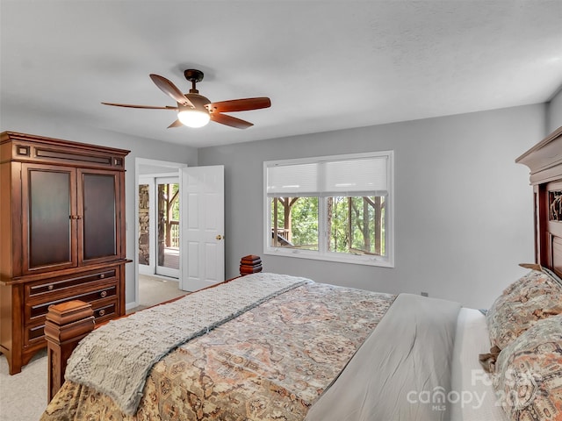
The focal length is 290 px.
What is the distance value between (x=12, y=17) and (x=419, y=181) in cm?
367

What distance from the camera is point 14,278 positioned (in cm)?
247

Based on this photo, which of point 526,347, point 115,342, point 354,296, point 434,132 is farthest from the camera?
point 434,132

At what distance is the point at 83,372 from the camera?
56.1 inches

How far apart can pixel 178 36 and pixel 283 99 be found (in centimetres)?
123

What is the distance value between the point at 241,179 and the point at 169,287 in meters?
2.40

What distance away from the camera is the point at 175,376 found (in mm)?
1237

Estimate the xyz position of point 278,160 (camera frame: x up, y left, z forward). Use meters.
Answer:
(0.77, 0.03, 4.34)

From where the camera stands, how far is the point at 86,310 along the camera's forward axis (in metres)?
1.60

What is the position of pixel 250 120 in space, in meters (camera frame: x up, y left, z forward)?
(1.08, 0.36, 3.42)

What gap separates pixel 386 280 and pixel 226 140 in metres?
3.12

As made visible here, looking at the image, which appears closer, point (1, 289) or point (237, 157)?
point (1, 289)

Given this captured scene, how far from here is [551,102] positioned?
275cm

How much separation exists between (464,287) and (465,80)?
85.1 inches

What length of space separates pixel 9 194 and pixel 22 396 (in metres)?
1.64

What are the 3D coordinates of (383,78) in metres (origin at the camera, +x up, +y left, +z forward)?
(1.08, -0.84, 2.33)

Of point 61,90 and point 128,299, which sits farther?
point 128,299

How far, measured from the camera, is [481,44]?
5.98 feet

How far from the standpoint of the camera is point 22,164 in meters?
2.54

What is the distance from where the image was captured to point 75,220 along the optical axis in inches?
114

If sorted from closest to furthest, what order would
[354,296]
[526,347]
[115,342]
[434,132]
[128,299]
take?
1. [526,347]
2. [115,342]
3. [354,296]
4. [434,132]
5. [128,299]

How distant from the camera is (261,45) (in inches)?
72.4

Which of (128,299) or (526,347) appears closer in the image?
(526,347)
